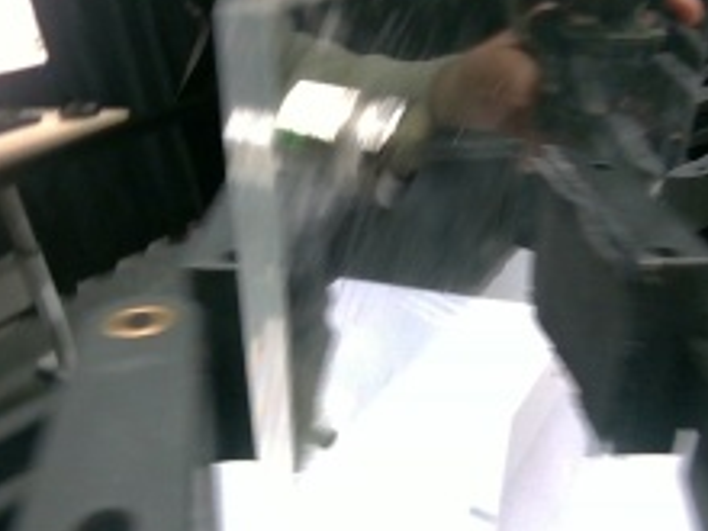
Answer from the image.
depth of the surface at (85, 185) ... 2.42 meters
the surface at (111, 33) depth from viewpoint ... 2.35 meters
the surface at (123, 114) or the surface at (17, 339) nearer camera ... the surface at (123, 114)
the surface at (188, 297) range from camera ... 0.08 meters
farther object (the surface at (622, 519) | the surface at (609, 278)) ... the surface at (622, 519)
the surface at (111, 33) distance from the surface at (85, 185) ... 0.52 meters
